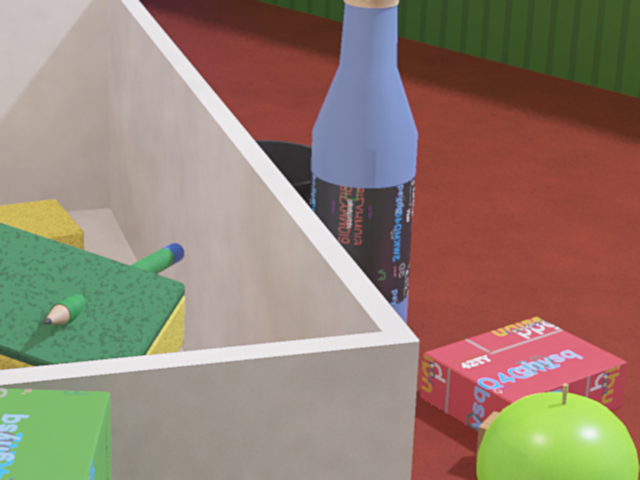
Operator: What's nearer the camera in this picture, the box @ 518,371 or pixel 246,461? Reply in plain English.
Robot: Comparing how far the box @ 518,371 and pixel 246,461 are from the camera, the nearer is pixel 246,461.
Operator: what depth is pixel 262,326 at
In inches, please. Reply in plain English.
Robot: Along the camera's viewing axis, pixel 262,326 is 30.4 in out.
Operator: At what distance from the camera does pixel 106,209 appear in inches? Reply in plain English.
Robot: The distance between the camera and pixel 106,209 comes out to 46.1 in.
